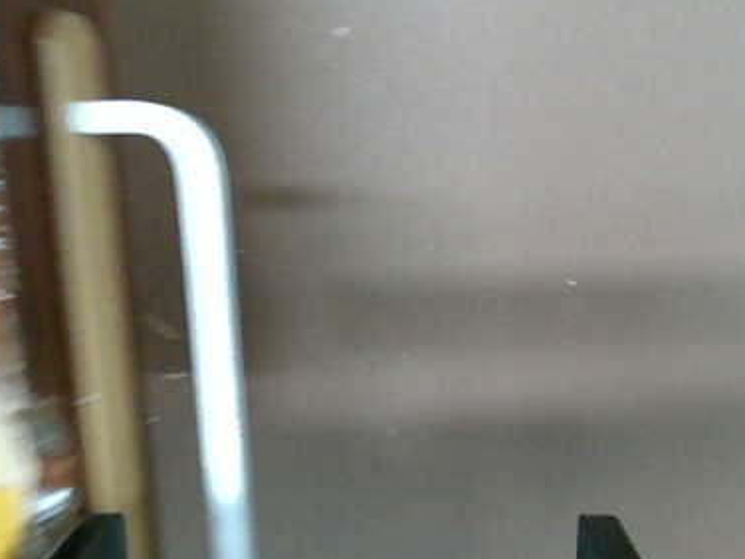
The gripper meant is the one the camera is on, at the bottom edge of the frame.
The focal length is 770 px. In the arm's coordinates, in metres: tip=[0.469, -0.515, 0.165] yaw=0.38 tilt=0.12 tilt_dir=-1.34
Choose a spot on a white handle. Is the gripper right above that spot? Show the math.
White handle: at (212, 369)
Where the gripper would land: (376, 314)
Error right in the picture ≈ -0.036 m
Error up in the picture ≈ 0.028 m (measured parallel to the ground, though from here the point appears below the landing spot)
Picture right, in the arm's axes = (cos(yaw), sin(yaw)) = (cos(0.38), sin(0.38)) = (0.929, 0.371)
Picture up, in the arm's axes = (-sin(yaw), cos(yaw)) = (-0.371, 0.929)
Move = error right · picture right + error up · picture up = -0.036 · (0.929, 0.371) + 0.028 · (-0.371, 0.929) = (-0.044, 0.013) m
Target = tip + move = (0.469, -0.515) + (-0.044, 0.013) = (0.425, -0.502) m
Distance to move = √((-0.044)² + 0.013²) = 0.046 m
Lined up (within 0.02 m)? 0.046 ≥ 0.02, so no
